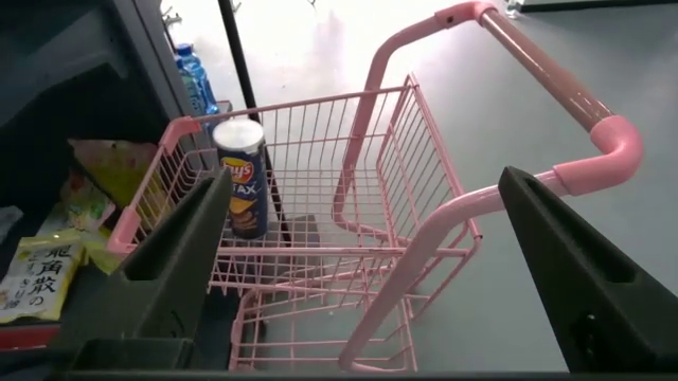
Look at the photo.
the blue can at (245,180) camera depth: 46.8 centimeters
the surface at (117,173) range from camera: 62.8 centimeters
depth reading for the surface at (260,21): 264.2 centimeters
